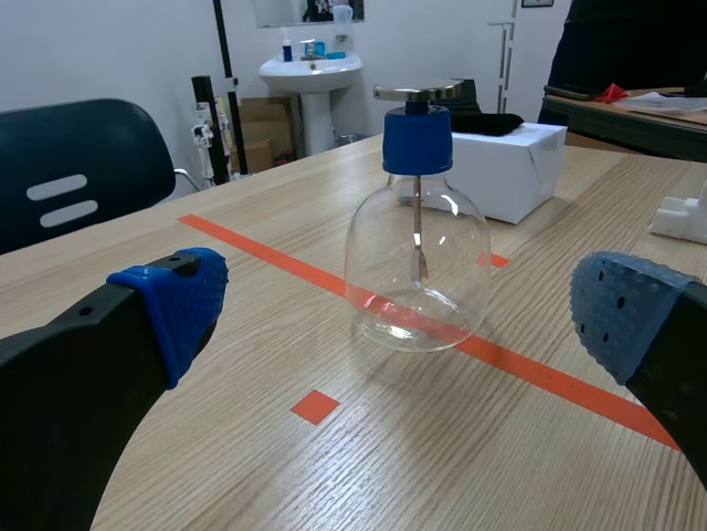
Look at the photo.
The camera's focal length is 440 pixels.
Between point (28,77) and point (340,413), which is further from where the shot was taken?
Point (28,77).

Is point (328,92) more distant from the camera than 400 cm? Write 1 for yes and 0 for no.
0

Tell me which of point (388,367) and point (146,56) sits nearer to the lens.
Point (388,367).

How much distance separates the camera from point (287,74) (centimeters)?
225 cm.

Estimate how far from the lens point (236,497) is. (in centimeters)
19 cm.

